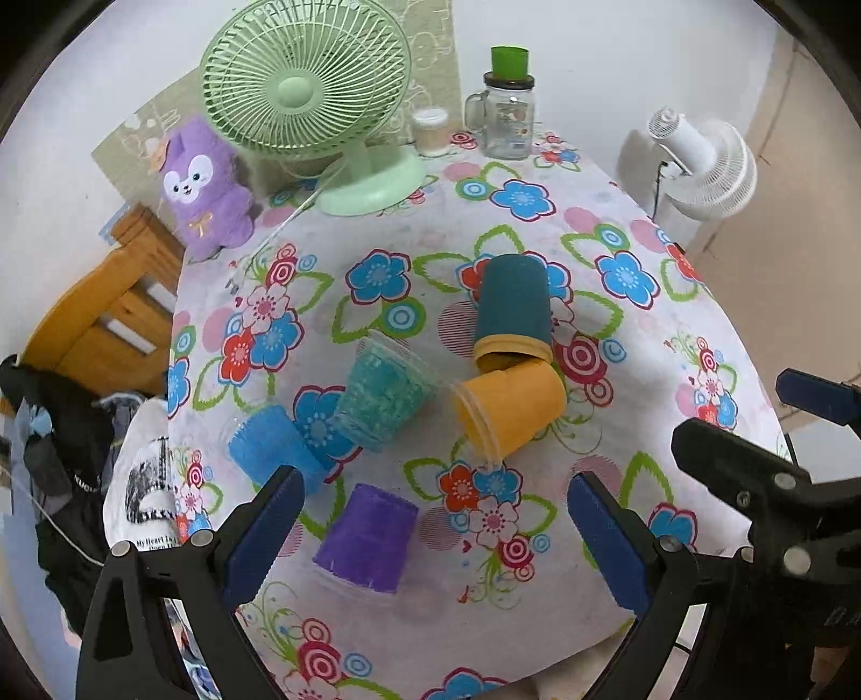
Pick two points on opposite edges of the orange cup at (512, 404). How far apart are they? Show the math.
Actual size: about 5.7 cm
Edges: (499, 370), (527, 441)
Size in the image = sqrt((527 - 499)^2 + (441 - 370)^2) = 76 px
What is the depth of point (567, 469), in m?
0.261
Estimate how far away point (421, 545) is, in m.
0.251
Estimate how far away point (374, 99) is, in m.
0.234
